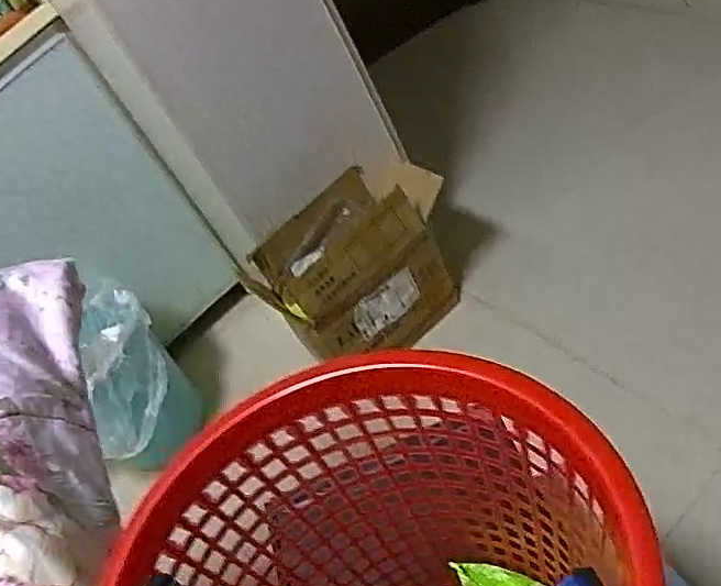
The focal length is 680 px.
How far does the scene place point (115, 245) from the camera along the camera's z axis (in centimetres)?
125.9

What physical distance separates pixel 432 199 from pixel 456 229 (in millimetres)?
277

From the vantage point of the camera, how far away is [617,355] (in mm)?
1002

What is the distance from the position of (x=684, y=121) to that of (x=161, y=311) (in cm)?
119.2

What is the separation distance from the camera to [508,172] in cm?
143.2

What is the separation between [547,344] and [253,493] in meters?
0.864

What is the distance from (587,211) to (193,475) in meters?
1.135

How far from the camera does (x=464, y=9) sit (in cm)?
218.6

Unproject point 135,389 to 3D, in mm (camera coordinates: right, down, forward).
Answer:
(-379, 154, 1089)

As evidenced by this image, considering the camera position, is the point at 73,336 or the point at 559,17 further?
the point at 559,17

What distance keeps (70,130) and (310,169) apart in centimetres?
44.2

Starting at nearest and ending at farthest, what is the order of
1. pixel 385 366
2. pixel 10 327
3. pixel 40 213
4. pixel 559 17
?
1. pixel 385 366
2. pixel 10 327
3. pixel 40 213
4. pixel 559 17

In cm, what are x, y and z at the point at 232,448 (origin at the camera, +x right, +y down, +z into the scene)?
(-5.3, 6.2, 26.9)

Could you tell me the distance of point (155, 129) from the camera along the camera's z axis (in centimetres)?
111.4

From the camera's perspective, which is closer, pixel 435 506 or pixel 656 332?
pixel 435 506

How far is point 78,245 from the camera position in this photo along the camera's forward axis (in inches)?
47.67

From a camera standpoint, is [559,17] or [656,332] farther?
[559,17]

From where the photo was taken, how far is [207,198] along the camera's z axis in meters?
1.178

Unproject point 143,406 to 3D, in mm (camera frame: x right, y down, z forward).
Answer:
(-371, 184, 1103)

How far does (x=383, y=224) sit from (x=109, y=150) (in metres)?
0.537

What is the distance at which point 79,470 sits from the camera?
35.1 cm

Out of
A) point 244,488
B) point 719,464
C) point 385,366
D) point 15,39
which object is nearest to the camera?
point 385,366

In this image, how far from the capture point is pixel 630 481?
0.609 feet
